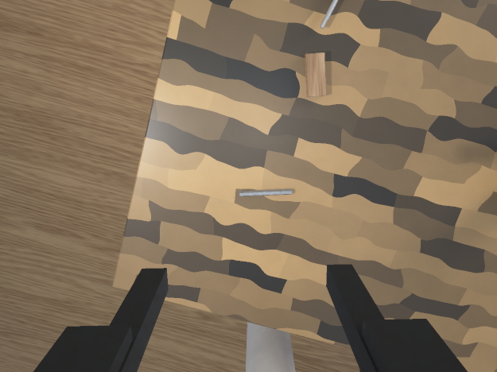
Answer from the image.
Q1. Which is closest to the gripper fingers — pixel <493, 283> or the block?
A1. block

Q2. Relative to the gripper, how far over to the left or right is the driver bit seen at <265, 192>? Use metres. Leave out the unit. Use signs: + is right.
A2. +0.025

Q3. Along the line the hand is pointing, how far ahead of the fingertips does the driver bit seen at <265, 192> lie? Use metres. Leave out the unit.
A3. 0.254

